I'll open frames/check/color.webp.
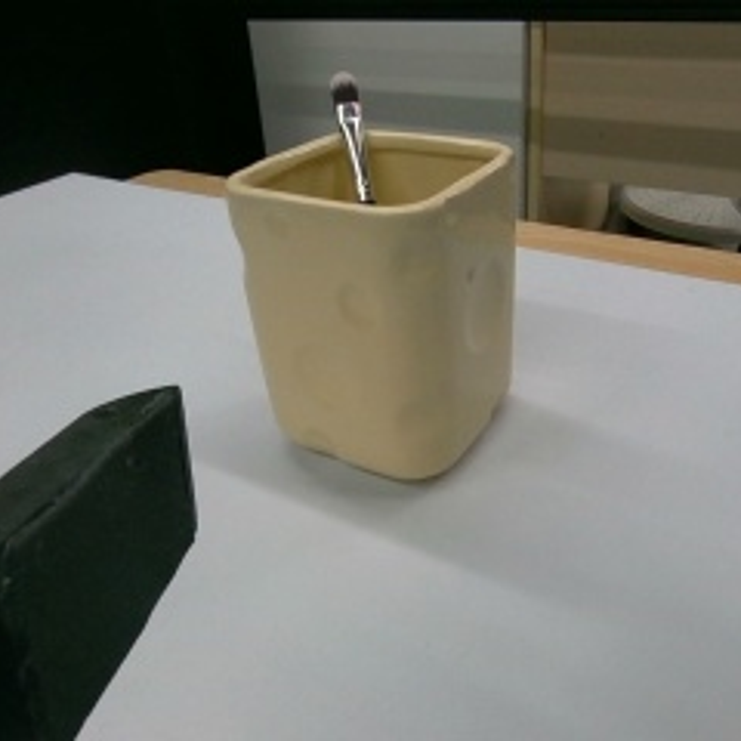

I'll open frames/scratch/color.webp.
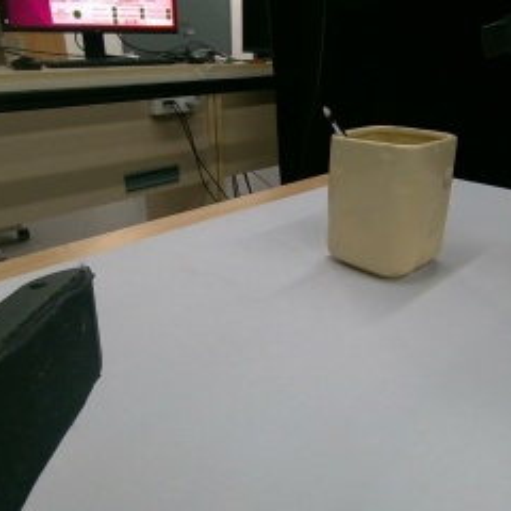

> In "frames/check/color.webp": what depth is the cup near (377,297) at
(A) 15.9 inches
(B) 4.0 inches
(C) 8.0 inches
C
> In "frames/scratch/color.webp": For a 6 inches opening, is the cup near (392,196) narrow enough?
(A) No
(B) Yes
B
